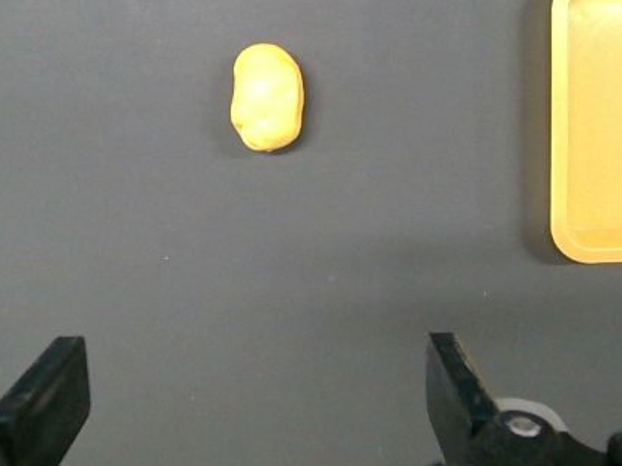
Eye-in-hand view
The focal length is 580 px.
the potato offset from fingertips along pointing direction (centimeters):
34.3
gripper-frame up/down to the potato (centimeters; count down as positive):
-8.0
